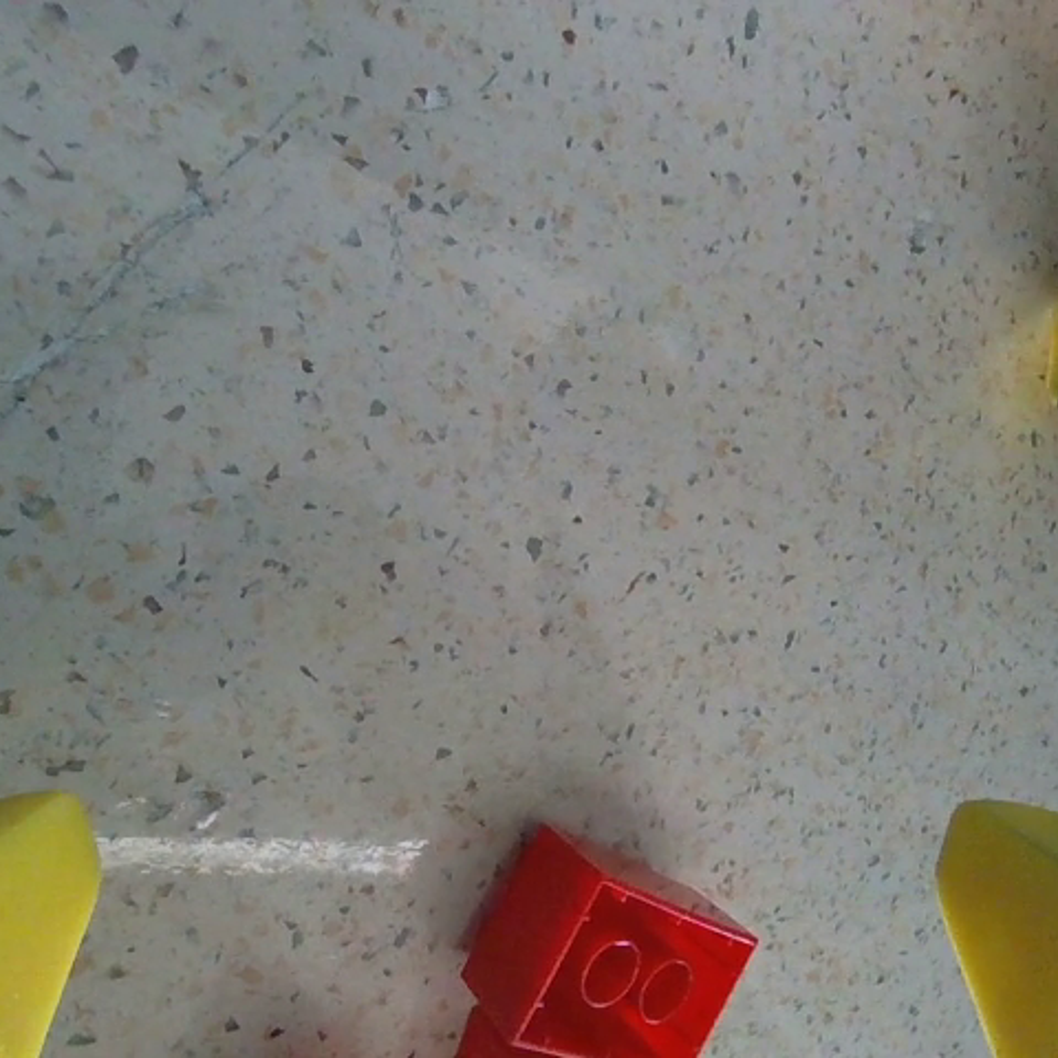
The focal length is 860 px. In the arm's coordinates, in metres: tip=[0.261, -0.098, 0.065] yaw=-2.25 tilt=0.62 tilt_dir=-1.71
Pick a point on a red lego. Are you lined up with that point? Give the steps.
Red lego: at (598, 959)
Spot straight below the gripper: (338, 689)
Error right in the picture ≈ 0.042 m
Error up in the picture ≈ -0.056 m
Picture right, in the arm's axes = (cos(yaw), sin(yaw)) = (cos(-2.25), sin(-2.25)) = (-0.628, -0.778)
Picture up, in the arm's axes = (-sin(yaw), cos(yaw)) = (0.778, -0.628)
Move = error right × picture right + error up × picture up = 0.042 × (-0.628, -0.778) + (-0.056) × (0.778, -0.628) = (-0.070, 0.002) m
Goal = tip + move = (0.261, -0.098) + (-0.070, 0.002) = (0.191, -0.096) m
Length of the move = √((-0.070)² + 0.002²) = 0.070 m
Lined up (within 0.02 m)? 0.070 ≥ 0.02, so no
